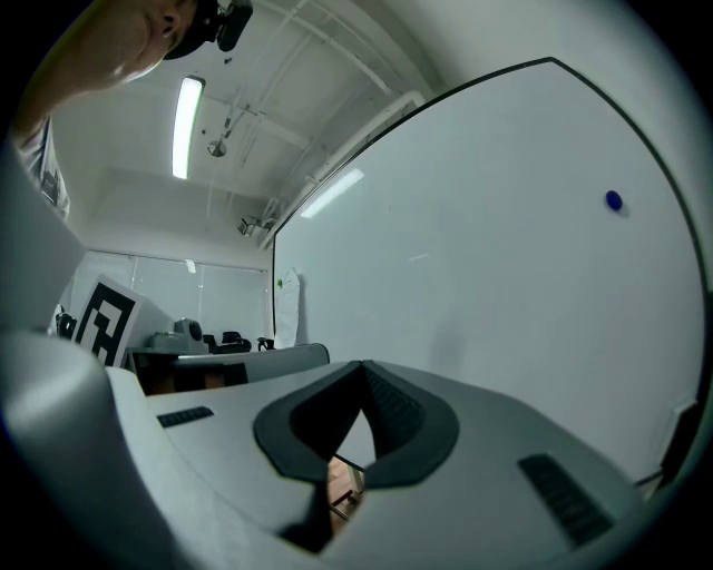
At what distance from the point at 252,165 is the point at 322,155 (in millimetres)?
1152

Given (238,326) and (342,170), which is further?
(238,326)

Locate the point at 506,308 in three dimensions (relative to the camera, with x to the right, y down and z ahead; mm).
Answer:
(201, 36, 186)

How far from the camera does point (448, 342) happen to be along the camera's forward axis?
9.28 inches

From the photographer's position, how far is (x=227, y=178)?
2.131m

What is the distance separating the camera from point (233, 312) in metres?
2.516

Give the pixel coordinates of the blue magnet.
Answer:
(614,202)

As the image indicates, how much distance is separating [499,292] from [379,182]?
329 mm

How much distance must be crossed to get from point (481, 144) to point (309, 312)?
57.7cm

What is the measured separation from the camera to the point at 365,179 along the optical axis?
1.261ft

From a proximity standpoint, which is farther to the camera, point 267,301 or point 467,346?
point 267,301

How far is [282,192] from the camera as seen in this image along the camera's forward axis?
103.71 inches

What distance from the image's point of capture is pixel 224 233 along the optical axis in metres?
2.574

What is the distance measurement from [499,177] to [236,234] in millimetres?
3687

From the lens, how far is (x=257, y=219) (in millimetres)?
2824

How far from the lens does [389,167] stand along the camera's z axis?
1.107 ft

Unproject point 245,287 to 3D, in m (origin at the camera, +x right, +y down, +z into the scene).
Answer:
(-2.080, 0.100, 2.749)

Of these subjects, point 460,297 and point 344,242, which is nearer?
point 460,297
